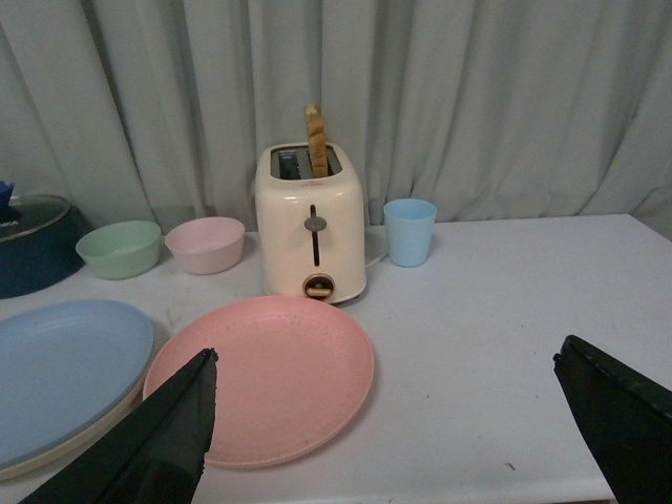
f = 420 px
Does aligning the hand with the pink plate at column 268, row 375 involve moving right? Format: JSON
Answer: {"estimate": false}
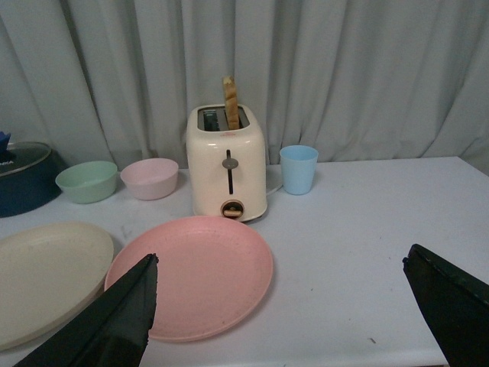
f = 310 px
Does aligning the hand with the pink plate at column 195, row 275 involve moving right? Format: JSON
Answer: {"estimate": false}
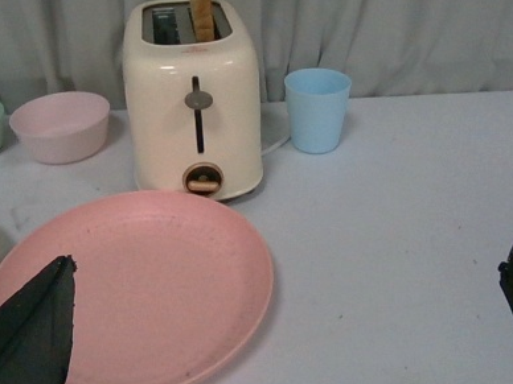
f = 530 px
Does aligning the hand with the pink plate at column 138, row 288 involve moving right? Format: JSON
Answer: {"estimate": false}
